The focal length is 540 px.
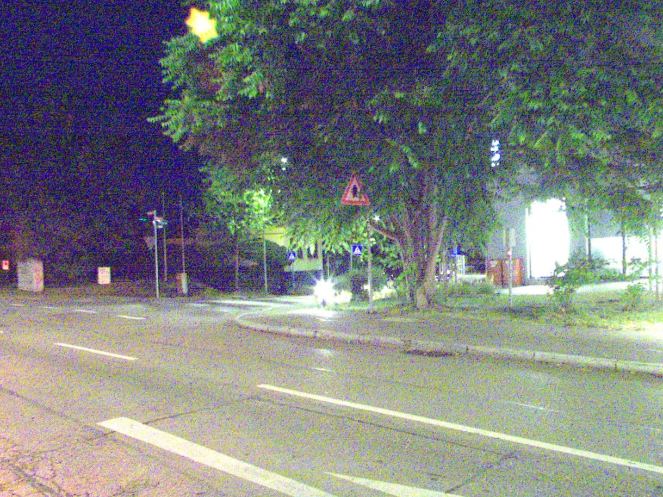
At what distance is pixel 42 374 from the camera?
7687 millimetres

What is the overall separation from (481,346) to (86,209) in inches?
1111

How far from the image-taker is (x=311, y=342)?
9.99m

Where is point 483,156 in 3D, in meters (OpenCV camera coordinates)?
(2.94, -1.71, 10.29)

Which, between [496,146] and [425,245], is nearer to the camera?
[496,146]

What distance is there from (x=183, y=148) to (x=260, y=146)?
1.70 m

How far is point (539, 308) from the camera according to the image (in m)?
12.9

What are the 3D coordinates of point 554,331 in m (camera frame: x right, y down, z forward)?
(3.77, 1.36, 8.83)

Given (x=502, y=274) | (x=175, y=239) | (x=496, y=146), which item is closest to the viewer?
(x=496, y=146)

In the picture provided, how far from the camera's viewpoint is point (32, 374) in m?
7.54

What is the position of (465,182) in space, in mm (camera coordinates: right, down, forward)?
(2768, -1318, 10973)

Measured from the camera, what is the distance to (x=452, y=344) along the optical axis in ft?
27.5

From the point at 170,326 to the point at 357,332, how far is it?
18.4 feet

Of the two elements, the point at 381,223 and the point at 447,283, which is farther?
the point at 447,283

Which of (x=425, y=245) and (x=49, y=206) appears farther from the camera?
(x=49, y=206)

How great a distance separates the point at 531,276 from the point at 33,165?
29.6m

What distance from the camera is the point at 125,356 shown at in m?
8.74

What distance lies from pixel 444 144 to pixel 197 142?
505 cm

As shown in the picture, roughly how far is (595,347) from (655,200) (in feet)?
13.4

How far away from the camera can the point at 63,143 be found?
30.4 m

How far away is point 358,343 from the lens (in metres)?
9.66

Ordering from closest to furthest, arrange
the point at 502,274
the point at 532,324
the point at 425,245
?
the point at 532,324 < the point at 425,245 < the point at 502,274

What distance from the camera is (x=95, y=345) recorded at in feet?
33.8
